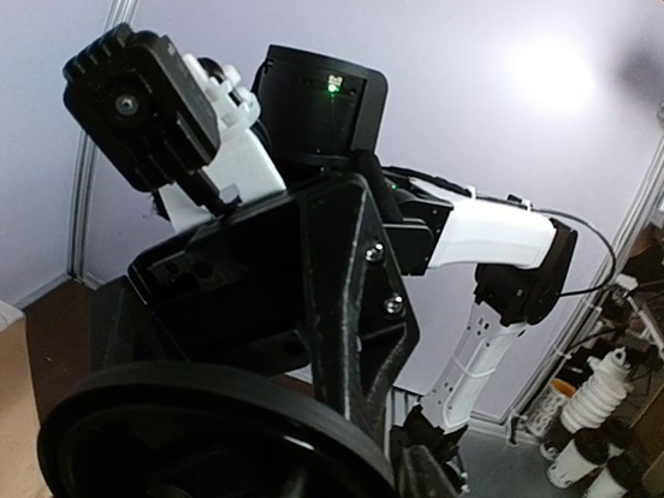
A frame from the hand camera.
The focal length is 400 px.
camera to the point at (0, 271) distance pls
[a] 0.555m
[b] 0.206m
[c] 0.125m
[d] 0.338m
a
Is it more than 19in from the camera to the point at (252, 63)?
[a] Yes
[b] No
a
